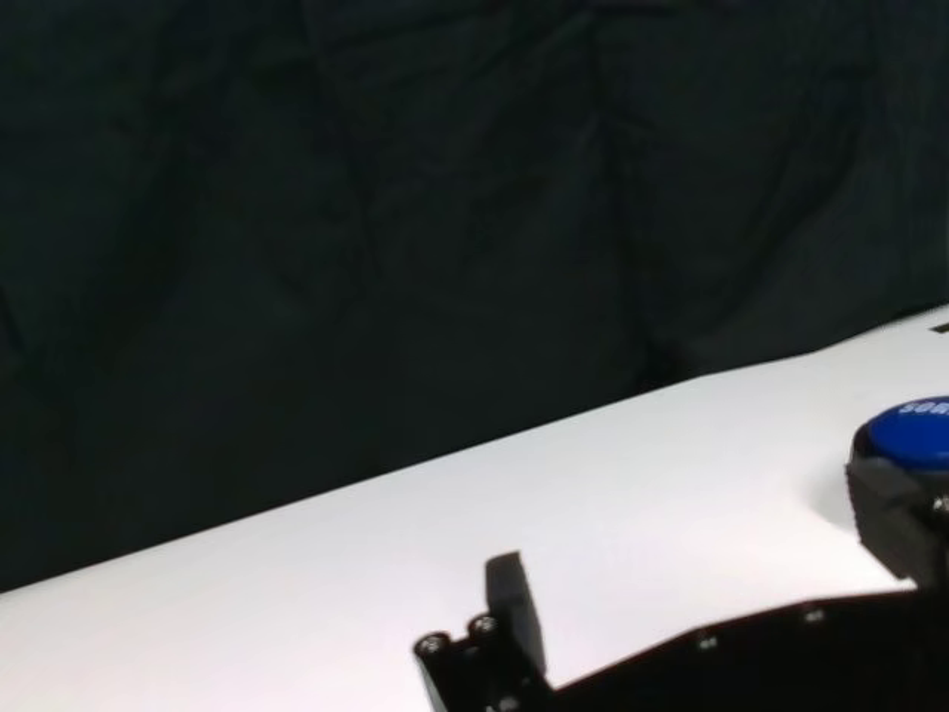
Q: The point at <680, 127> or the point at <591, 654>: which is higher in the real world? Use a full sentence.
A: Of the point at <680, 127> and the point at <591, 654>, the point at <680, 127> is higher.
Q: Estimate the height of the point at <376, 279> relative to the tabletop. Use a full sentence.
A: The point at <376, 279> is 0.130 m above the tabletop.
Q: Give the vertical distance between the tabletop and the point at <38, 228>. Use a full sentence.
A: Relative to the tabletop, the height of the point at <38, 228> is 0.207 m.
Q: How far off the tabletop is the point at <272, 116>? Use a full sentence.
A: Measured up from the tabletop, the point at <272, 116> is at 0.234 m.
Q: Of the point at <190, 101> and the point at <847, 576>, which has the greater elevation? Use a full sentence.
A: The one that's higher is the point at <190, 101>.
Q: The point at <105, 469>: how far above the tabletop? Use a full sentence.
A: The point at <105, 469> is 0.063 m above the tabletop.
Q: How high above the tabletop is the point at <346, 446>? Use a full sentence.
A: Measured up from the tabletop, the point at <346, 446> is at 0.029 m.
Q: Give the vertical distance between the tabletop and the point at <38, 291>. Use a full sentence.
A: The point at <38, 291> is 0.175 m above the tabletop.
